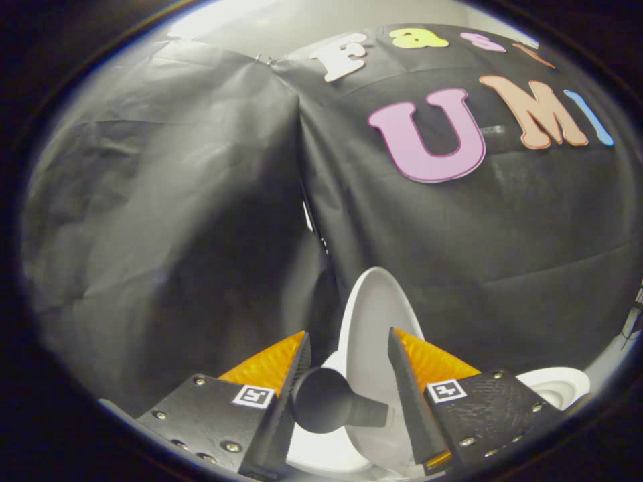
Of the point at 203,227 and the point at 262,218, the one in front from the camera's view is the point at 203,227.
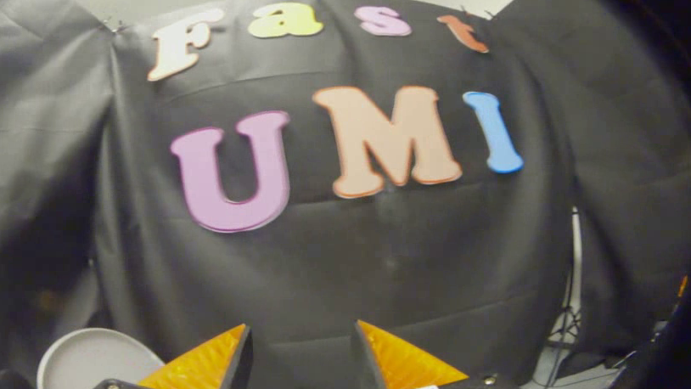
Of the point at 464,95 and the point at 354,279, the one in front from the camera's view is the point at 354,279.
